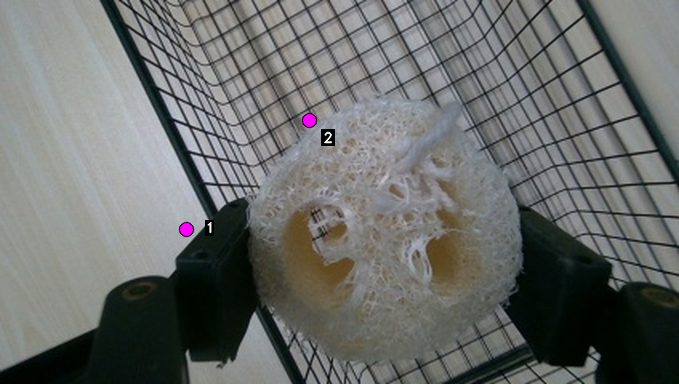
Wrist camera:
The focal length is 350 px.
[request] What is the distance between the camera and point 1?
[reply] 20.6cm
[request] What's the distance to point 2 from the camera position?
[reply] 19.9cm
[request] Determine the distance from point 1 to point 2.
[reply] 9.7cm
